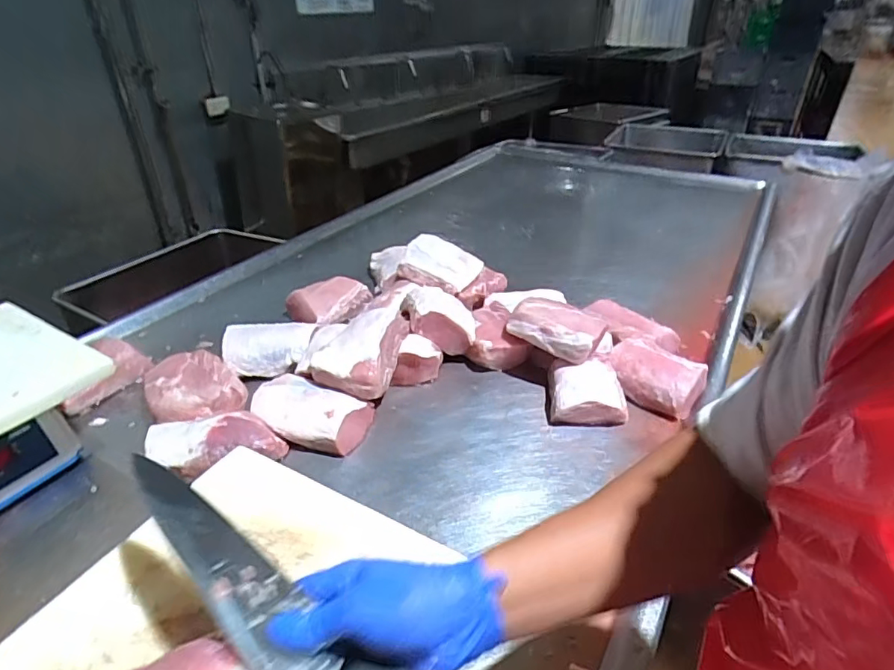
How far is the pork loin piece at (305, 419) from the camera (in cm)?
84.7
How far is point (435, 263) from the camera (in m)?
1.13
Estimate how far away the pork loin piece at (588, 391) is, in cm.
87.7
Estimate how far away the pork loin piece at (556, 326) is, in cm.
93.1
